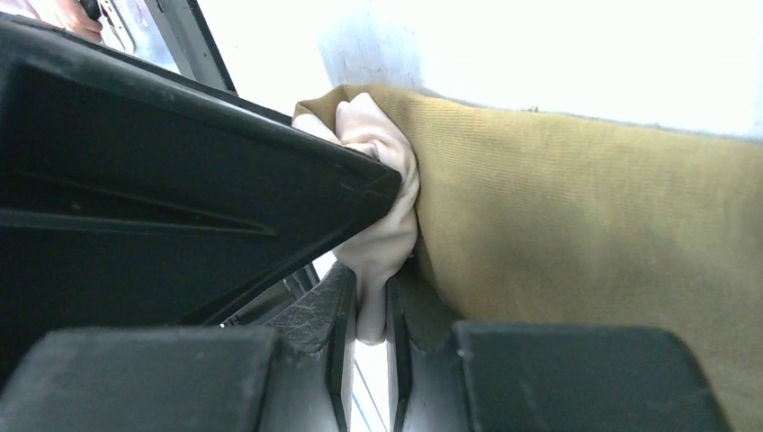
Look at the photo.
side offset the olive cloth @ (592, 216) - Right by 0.04 metres
